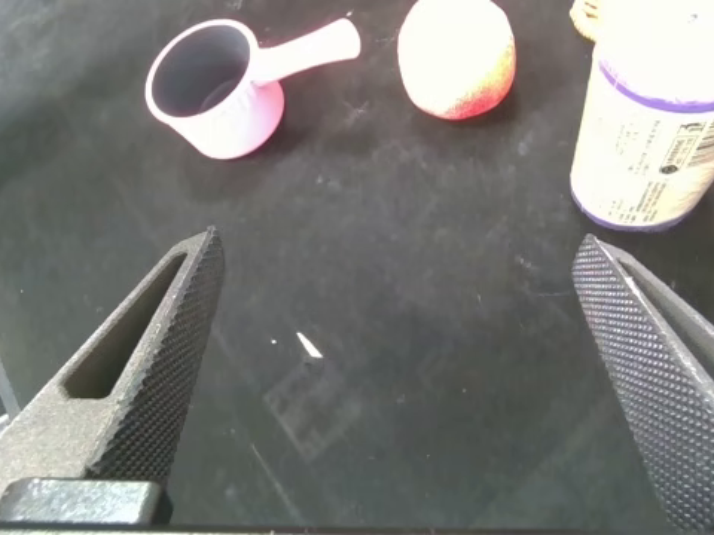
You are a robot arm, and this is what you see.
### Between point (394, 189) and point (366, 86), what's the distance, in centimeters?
Around 9.1 cm, point to point.

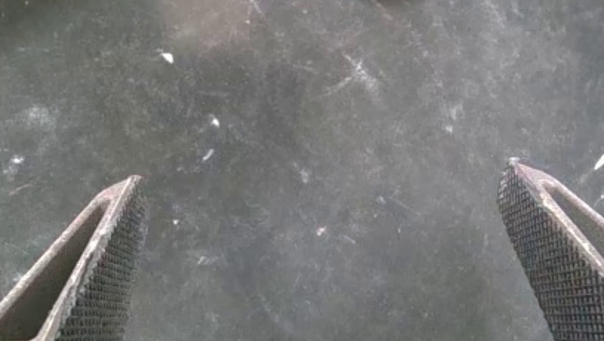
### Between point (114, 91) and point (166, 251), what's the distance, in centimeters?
Around 7.5 cm, point to point.

